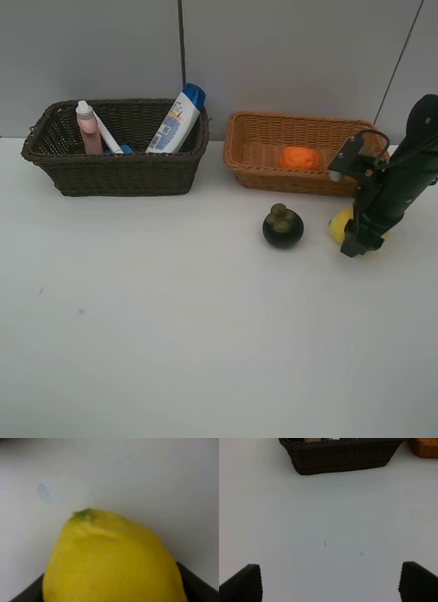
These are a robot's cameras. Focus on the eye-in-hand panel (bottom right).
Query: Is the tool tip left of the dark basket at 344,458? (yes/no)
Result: Yes
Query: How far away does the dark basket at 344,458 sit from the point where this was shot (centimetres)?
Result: It's 47.4 cm away.
